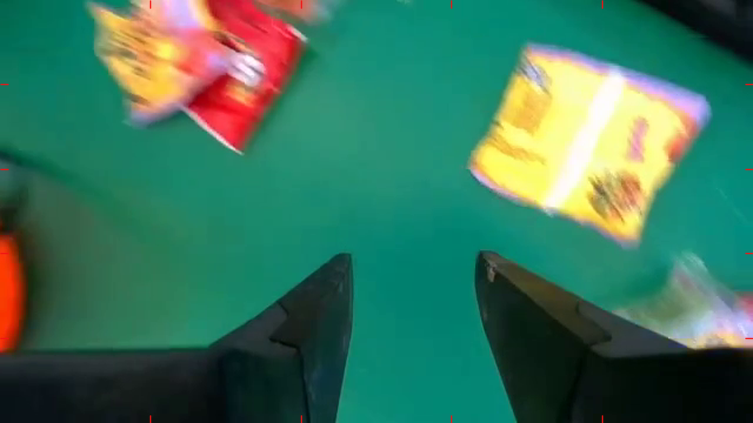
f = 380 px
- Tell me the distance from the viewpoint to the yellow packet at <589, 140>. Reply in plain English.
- The camera is 0.175 metres from the yellow packet at <589, 140>.
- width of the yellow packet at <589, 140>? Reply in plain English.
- Close to 0.082 metres.
